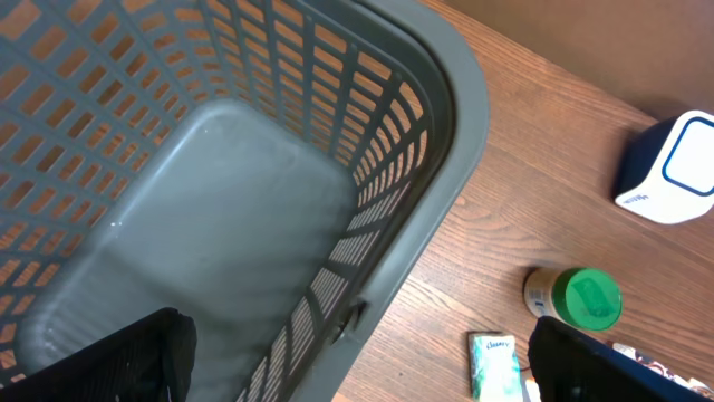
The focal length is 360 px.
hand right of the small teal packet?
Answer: No.
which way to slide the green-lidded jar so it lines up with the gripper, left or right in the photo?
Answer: Left.
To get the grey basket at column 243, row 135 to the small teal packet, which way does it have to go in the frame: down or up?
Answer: Down.
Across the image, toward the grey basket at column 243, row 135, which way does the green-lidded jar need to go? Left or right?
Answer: Left.
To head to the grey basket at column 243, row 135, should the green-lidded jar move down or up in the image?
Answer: Up.
